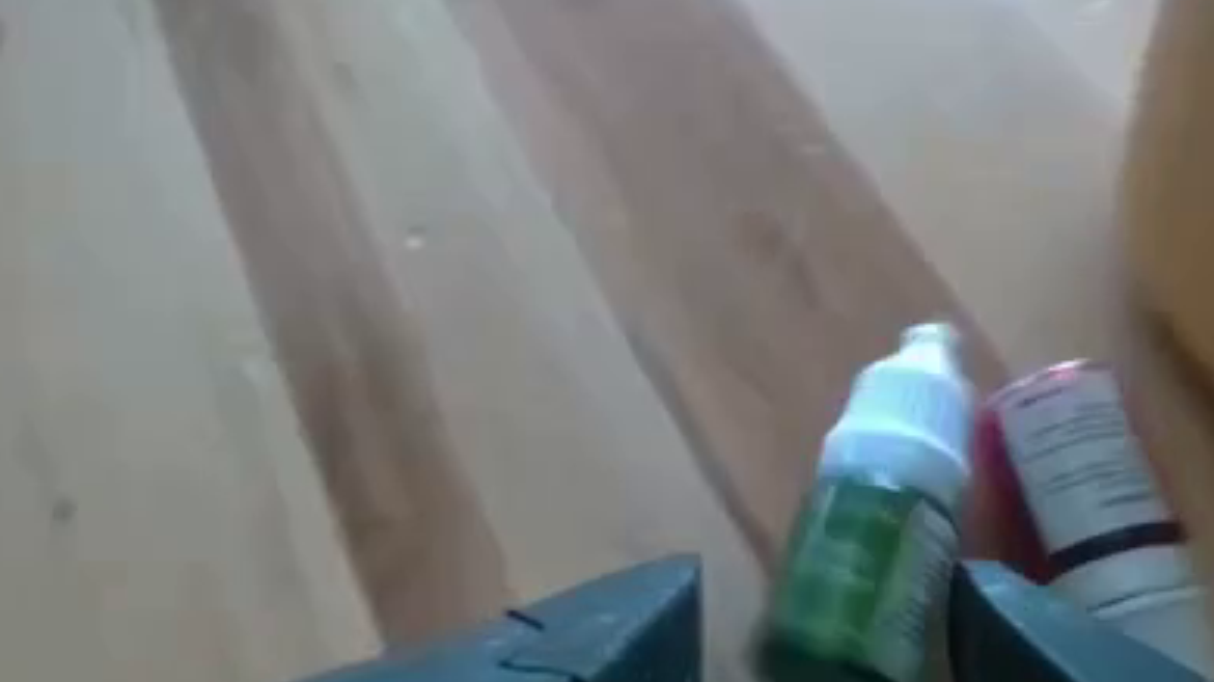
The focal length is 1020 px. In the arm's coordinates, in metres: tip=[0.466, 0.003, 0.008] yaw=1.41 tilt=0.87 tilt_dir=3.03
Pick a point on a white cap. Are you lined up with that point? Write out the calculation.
White cap: at (901, 425)
Where the gripper would land if lowered vertically: (839, 598)
Gap right in the picture: about 0.007 m
Gap up in the picture: about 0.016 m
Picture right, in the arm's axes = (cos(yaw), sin(yaw)) = (cos(1.41), sin(1.41)) = (0.160, 0.987)
Picture up, in the arm's axes = (-sin(yaw), cos(yaw)) = (-0.987, 0.160)
Move = gap right * picture right + gap up * picture up = 0.007 * (0.160, 0.987) + 0.016 * (-0.987, 0.160) = (-0.015, 0.009) m
Goal = tip + move = (0.466, 0.003) + (-0.015, 0.009) = (0.451, 0.012) m
Length of the move = sqrt((-0.015)^2 + 0.009^2) = 0.017 m
Lined up (within 0.02 m)? 0.017 < 0.02, so yes
